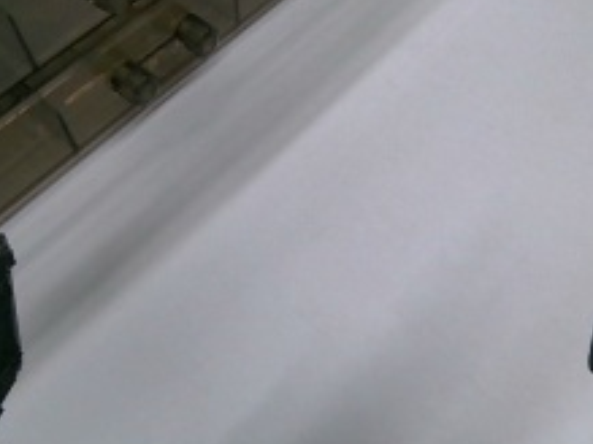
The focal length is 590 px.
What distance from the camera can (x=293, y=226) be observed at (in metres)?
0.173

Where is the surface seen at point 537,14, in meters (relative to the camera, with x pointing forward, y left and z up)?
(0.211, -0.083, 0.071)

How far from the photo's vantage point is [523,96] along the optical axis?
0.194 m

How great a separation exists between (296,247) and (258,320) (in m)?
0.025

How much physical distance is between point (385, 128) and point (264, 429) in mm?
99

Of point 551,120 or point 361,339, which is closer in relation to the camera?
point 361,339

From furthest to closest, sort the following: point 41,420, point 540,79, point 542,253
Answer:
point 540,79
point 542,253
point 41,420

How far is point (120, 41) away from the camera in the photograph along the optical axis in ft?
0.544

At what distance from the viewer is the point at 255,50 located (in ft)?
0.660

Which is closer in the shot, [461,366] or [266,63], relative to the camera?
[461,366]

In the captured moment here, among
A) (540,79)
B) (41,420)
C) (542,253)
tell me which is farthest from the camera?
(540,79)

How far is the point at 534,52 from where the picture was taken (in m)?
0.203

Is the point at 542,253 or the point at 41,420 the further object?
the point at 542,253

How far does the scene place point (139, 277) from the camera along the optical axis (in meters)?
0.163

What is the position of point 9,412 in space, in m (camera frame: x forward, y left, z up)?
(0.144, 0.074, -0.049)

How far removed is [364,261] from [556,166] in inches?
2.65

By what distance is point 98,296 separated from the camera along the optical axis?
0.525 ft

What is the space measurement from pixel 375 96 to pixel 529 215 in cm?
6.0

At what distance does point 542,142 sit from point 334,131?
2.53 inches

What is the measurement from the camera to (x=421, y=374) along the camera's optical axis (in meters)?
0.153

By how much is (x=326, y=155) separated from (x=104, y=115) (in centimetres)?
6.9

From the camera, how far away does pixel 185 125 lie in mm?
188

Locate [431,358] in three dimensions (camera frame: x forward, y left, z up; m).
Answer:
(0.155, -0.035, -0.036)
